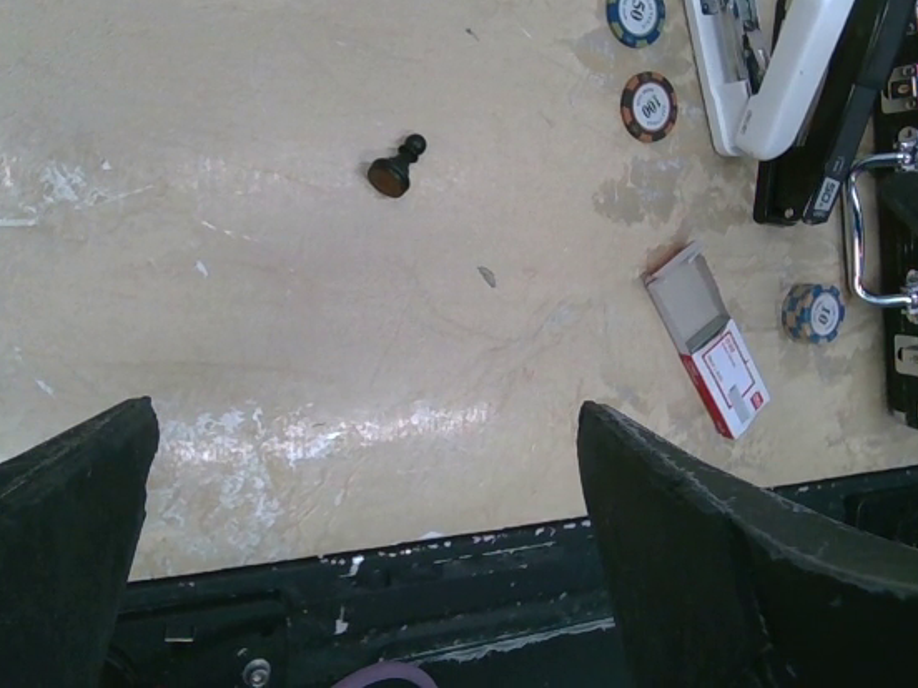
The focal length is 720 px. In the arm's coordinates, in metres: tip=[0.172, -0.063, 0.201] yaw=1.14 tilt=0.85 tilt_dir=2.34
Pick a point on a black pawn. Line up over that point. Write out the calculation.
Black pawn: pixel (391, 168)
Going straight down, the gripper lands at: (219, 320)
Gap right in the image: about 0.078 m
Gap up in the image: about 0.071 m
Image right, in the arm's axes = (cos(yaw), sin(yaw)) = (cos(1.14), sin(1.14)) = (0.418, 0.909)
Image up, in the arm's axes = (-sin(yaw), cos(yaw)) = (-0.909, 0.418)
Move = gap right * image right + gap up * image up = 0.078 * (0.418, 0.909) + 0.071 * (-0.909, 0.418) = (-0.032, 0.101) m
Target = tip + move = (0.172, -0.063) + (-0.032, 0.101) = (0.140, 0.038) m
Distance to move = sqrt((-0.032)^2 + 0.101^2) = 0.106 m
Lined up before the move (within 0.02 m)? 0.106 >= 0.02, so no
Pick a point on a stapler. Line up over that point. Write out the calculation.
Stapler: pixel (764, 82)
Going straight down, the gripper lands at: (219, 320)
Gap right in the image: about 0.285 m
Gap up in the image: about 0.125 m
Image right, in the arm's axes = (cos(yaw), sin(yaw)) = (cos(1.14), sin(1.14)) = (0.418, 0.909)
Image up, in the arm's axes = (-sin(yaw), cos(yaw)) = (-0.909, 0.418)
Move = gap right * image right + gap up * image up = 0.285 * (0.418, 0.909) + 0.125 * (-0.909, 0.418) = (0.006, 0.311) m
Target = tip + move = (0.172, -0.063) + (0.006, 0.311) = (0.178, 0.248) m
Distance to move = sqrt(0.006^2 + 0.311^2) = 0.311 m
Lined up before the move (within 0.02 m)? 0.311 >= 0.02, so no
